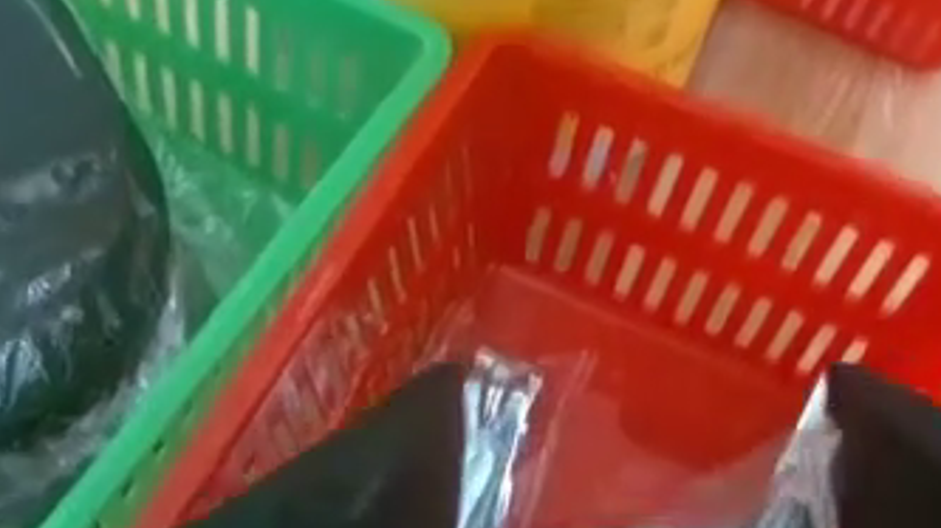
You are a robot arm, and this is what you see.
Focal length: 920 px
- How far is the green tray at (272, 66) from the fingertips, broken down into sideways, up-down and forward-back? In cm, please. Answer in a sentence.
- Using the gripper's own axes, the move from the fingertips to the green tray at (272, 66) is 7.2 cm to the left, 2.6 cm up and 9.1 cm forward.
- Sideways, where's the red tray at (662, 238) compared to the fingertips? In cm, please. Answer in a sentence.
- The lateral shift required before the jaws line up with the red tray at (662, 238) is 0.7 cm to the right.
